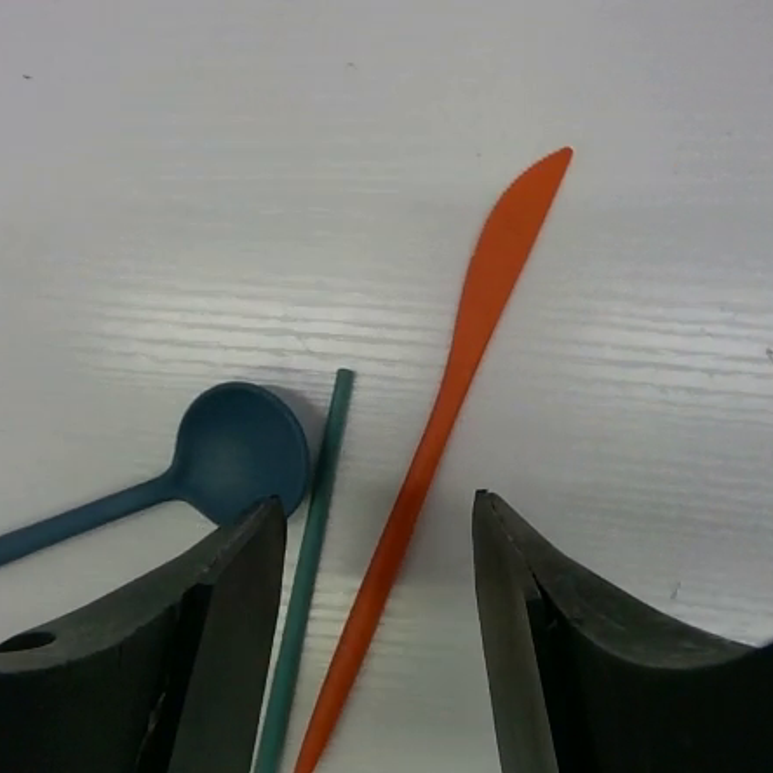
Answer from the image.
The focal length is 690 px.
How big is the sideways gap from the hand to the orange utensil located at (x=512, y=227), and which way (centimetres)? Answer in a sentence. The lateral shift required before the jaws line up with the orange utensil located at (x=512, y=227) is 3.5 cm right.
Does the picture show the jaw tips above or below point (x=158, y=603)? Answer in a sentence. In the picture, the jaw tips are above point (x=158, y=603).
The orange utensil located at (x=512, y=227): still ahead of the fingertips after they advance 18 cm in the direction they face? no
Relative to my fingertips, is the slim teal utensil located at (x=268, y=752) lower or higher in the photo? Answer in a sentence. The slim teal utensil located at (x=268, y=752) is lower in the photo.
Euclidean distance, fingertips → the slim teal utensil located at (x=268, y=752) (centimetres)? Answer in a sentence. The gap from the gripper tips to the slim teal utensil located at (x=268, y=752) is around 9.8 cm.
